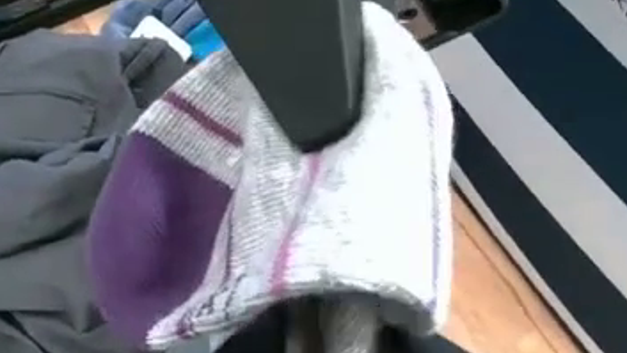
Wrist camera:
how far apart pixel 531,98 and pixel 290,38
Measure in mm. Tell me briefly.
Looks like 237 millimeters.
Of pixel 370,174 and pixel 585,27, which has the smaller depth? Tell me briefly.
Pixel 370,174 is nearer.
i need the depth for pixel 324,192
Measure in mm. Tell me briefly.
85 millimeters, roughly.
ok so pixel 272,114 and pixel 531,98, which one is further away from the camera in this shot
Tell me briefly.
Pixel 531,98.
In this picture, how far from the camera is pixel 206,117, in mm? Tell me briefly.
Looks like 107 millimeters.
